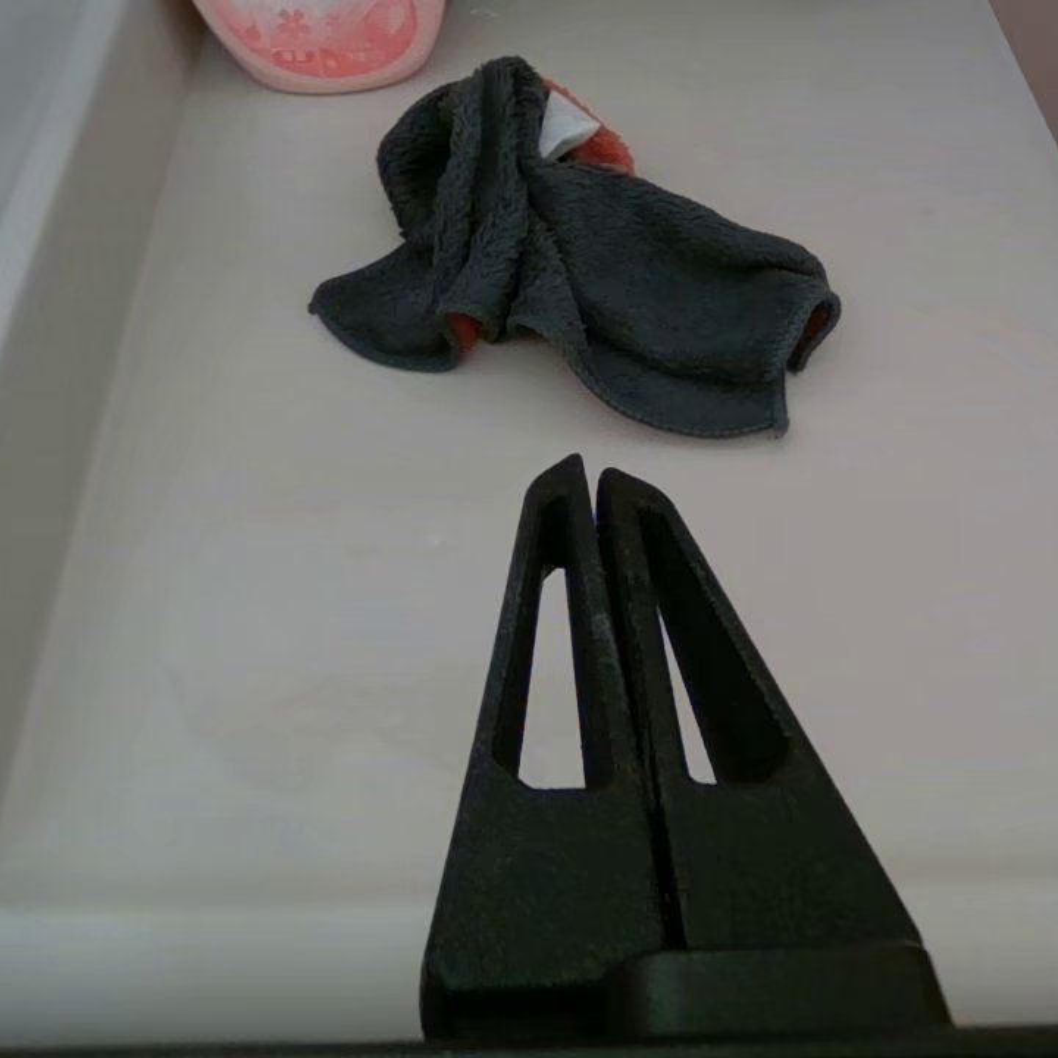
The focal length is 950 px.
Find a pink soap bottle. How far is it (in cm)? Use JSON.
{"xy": [316, 46], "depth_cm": 36.3}
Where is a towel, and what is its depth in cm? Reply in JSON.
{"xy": [559, 252], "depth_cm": 31.9}
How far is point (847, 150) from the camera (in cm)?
39.1
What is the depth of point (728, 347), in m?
0.315
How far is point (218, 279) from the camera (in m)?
0.359
